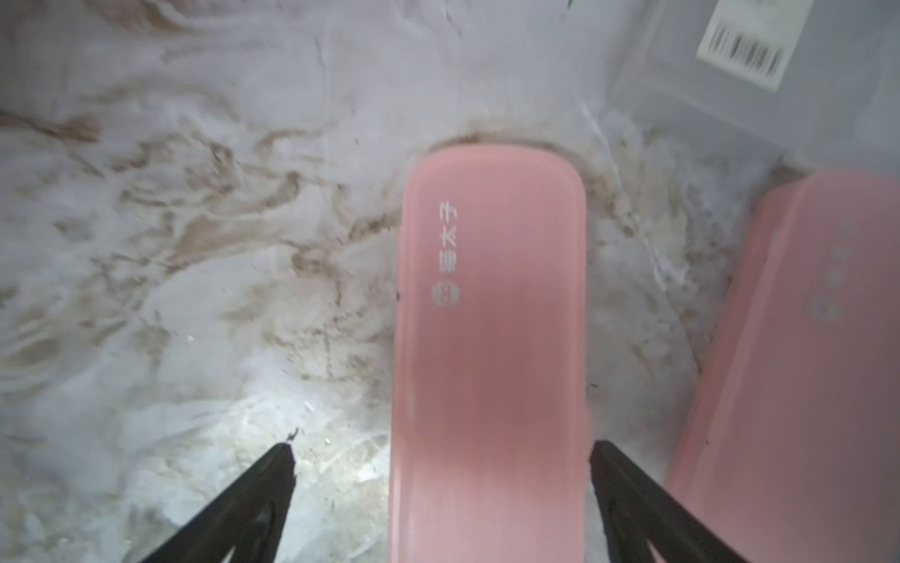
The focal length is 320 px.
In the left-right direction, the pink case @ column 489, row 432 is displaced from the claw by 0.016 meters to the right.
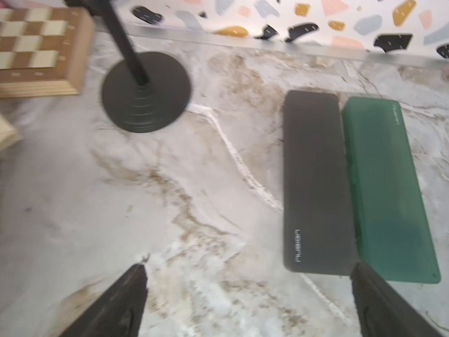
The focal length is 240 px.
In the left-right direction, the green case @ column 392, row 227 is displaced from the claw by 0.143 meters to the right.
